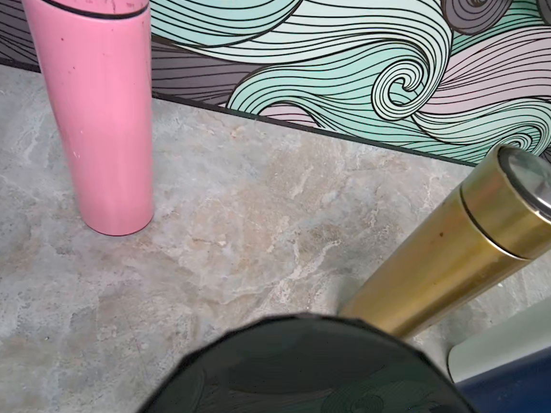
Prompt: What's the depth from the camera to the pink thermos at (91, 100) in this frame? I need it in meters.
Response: About 0.225 meters.

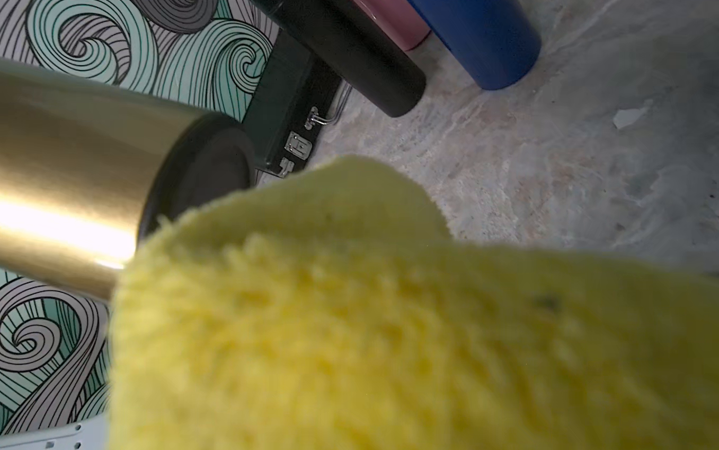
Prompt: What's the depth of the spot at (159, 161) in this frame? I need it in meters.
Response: About 0.085 meters.

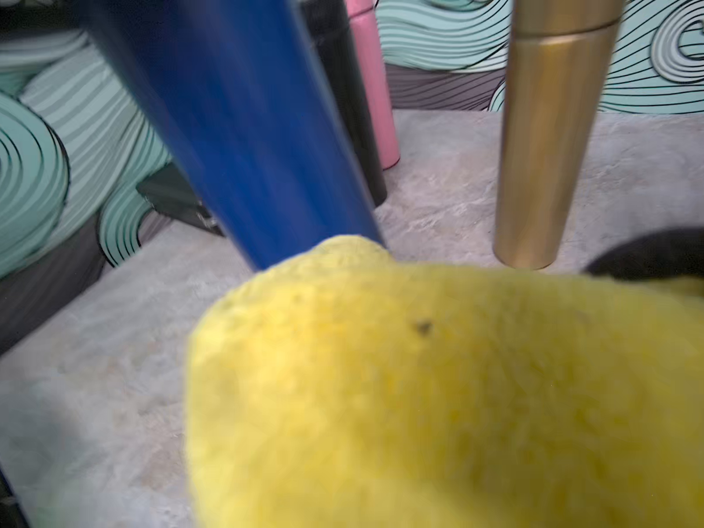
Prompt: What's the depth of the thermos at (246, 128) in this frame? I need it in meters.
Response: About 0.107 meters.

